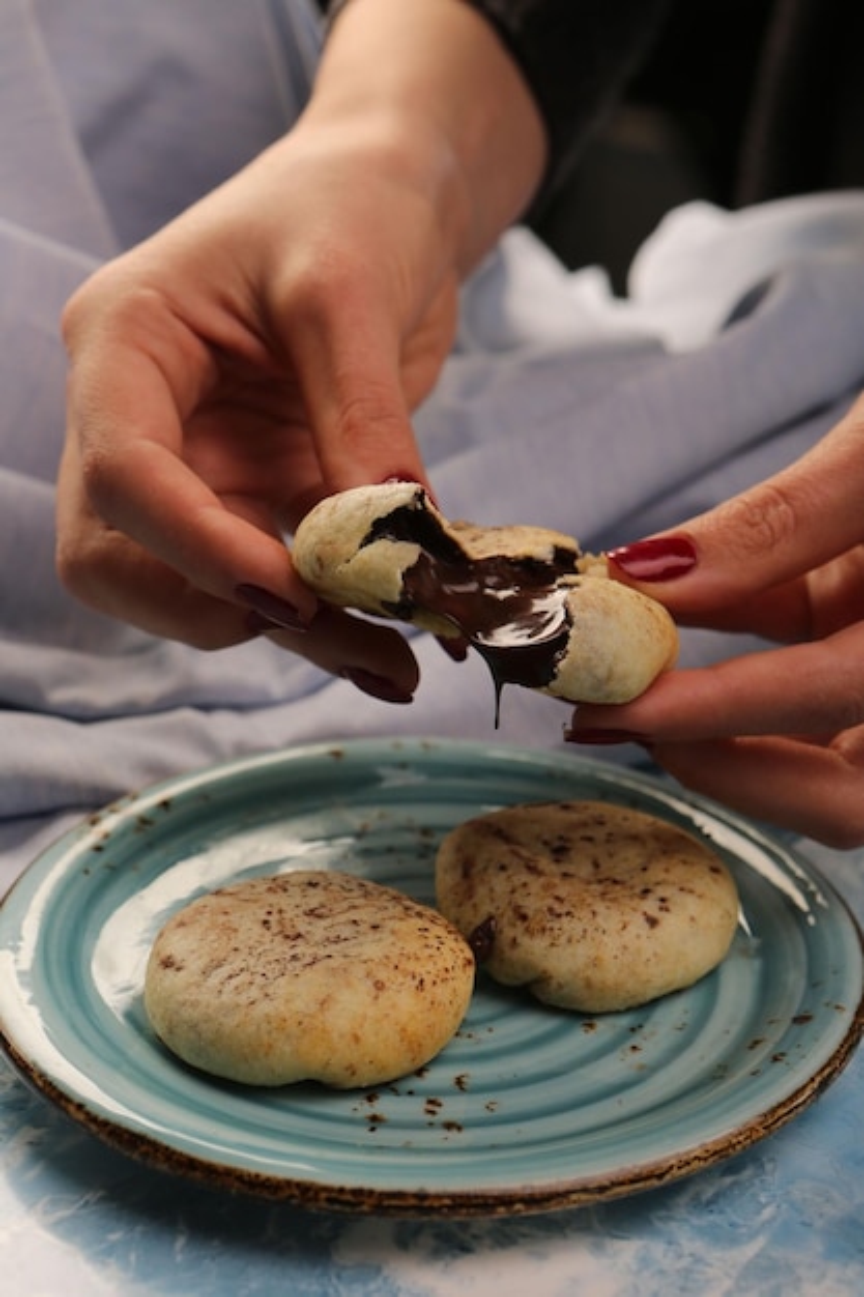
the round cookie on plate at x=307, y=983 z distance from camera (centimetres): 42.2
